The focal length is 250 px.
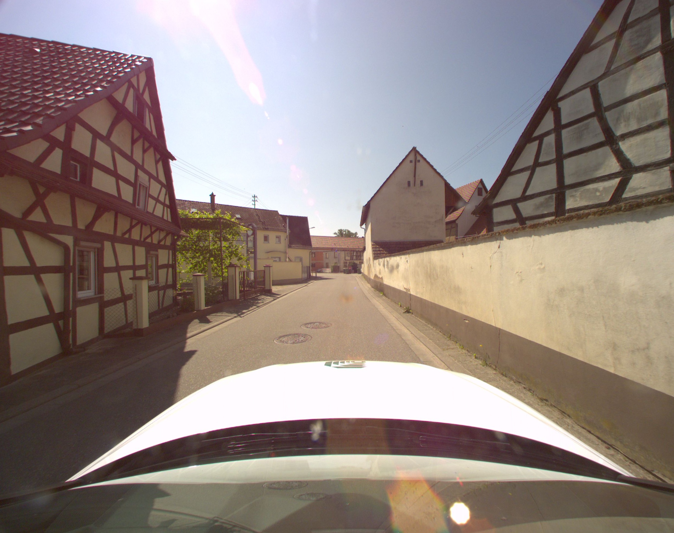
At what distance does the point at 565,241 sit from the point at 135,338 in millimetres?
7850

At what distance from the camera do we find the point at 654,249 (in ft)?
5.57

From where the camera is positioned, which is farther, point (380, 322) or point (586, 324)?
point (380, 322)

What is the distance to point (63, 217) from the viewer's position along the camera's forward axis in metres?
4.53

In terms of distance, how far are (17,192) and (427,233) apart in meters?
17.2

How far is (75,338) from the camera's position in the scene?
468 cm

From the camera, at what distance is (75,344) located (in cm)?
463

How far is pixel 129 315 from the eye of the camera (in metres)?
6.67

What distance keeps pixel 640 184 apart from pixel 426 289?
18.7ft

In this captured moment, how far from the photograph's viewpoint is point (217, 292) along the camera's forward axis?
9.87m

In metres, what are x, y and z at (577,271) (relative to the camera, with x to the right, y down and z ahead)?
(2.10, 0.06, 2.25)

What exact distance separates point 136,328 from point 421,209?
1608 cm

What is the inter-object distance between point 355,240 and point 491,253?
250 ft

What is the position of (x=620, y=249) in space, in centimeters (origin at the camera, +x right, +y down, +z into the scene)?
(210, -12, 190)

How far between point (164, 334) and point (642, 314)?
7.95 meters

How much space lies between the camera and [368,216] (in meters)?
19.0

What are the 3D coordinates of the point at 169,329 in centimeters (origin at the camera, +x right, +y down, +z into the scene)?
(-453, 166, 663)

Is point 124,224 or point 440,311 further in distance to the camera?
point 124,224

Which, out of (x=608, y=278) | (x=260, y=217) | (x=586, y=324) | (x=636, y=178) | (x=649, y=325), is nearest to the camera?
(x=649, y=325)

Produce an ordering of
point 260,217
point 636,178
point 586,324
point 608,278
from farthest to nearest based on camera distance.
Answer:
point 260,217
point 636,178
point 586,324
point 608,278

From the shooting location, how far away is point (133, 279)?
5822 mm

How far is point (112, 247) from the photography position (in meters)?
6.02

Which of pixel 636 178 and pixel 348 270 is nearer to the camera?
pixel 636 178
